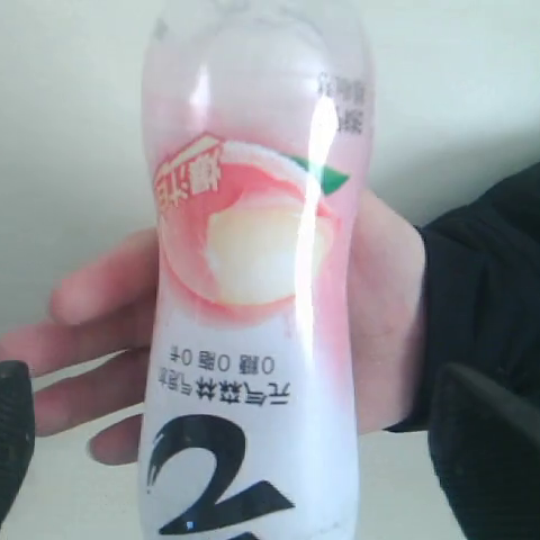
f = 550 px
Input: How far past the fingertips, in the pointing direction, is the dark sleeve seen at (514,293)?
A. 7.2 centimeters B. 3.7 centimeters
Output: A
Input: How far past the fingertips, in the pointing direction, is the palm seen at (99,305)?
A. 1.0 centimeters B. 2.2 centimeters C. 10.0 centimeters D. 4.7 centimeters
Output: D
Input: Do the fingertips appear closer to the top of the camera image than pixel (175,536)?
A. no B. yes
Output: B
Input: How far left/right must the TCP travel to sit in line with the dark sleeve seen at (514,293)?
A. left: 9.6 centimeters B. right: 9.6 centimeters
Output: B
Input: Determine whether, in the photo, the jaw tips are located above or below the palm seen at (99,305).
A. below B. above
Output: A
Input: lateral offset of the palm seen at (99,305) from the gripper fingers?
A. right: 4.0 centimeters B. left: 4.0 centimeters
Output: B
